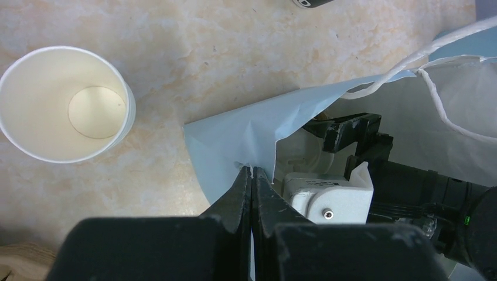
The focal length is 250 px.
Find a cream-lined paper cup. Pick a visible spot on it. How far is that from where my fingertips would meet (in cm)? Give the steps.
Where the fingertips would meet: pixel (252, 173), depth ≈ 14.9 cm
Cream-lined paper cup: pixel (68, 108), depth ≈ 28.1 cm
Ahead = object depth - fingertip depth = 28.1 - 14.9 = 13.2 cm
Right of the fingertips ≈ -20.7 cm
Down from the fingertips ≈ -5.6 cm
Total distance = sqrt(ahead^2 + right^2 + down^2) = sqrt(13.2^2 + (-20.7)^2 + (-5.6)^2) = 25.2 cm
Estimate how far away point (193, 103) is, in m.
0.38
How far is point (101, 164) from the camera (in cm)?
34.3
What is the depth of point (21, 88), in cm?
19.5
